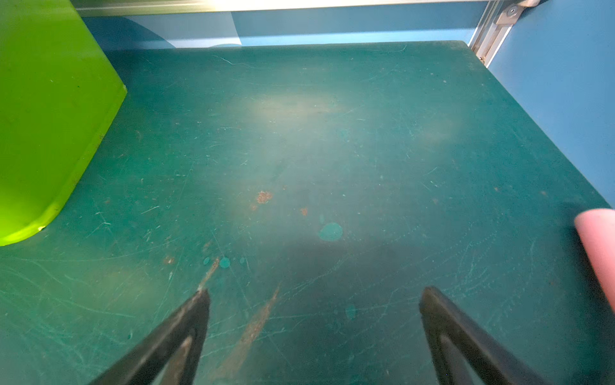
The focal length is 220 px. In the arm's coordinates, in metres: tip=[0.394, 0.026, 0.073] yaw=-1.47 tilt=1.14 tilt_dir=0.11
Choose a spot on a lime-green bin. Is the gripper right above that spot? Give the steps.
Lime-green bin: at (62, 90)
Spot straight below the gripper: (309, 321)
Offset right in the image: about -0.245 m
Offset up in the image: about 0.181 m
Image right, in the arm's axes = (cos(yaw), sin(yaw)) = (cos(-1.47), sin(-1.47)) = (0.101, -0.995)
Image up, in the arm's axes = (-sin(yaw), cos(yaw)) = (0.995, 0.101)
Move = offset right * image right + offset up * image up = -0.245 * (0.101, -0.995) + 0.181 * (0.995, 0.101) = (0.155, 0.262) m
New position = tip + move = (0.394, 0.026) + (0.155, 0.262) = (0.549, 0.288) m
Length of the move = sqrt(0.155^2 + 0.262^2) = 0.304 m
Lined up (within 0.02 m)? 0.304 >= 0.02, so no
